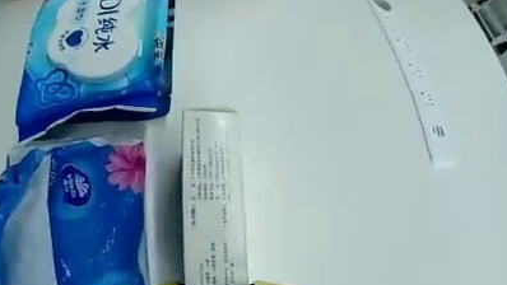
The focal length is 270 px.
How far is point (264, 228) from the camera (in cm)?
17.9
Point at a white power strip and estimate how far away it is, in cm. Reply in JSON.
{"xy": [417, 76], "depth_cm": 25.5}
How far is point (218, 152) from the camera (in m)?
0.130
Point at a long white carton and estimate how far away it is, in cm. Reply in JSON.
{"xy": [217, 279], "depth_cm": 10.9}
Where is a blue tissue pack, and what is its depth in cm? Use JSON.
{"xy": [97, 43], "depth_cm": 16.2}
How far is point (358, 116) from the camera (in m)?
0.218
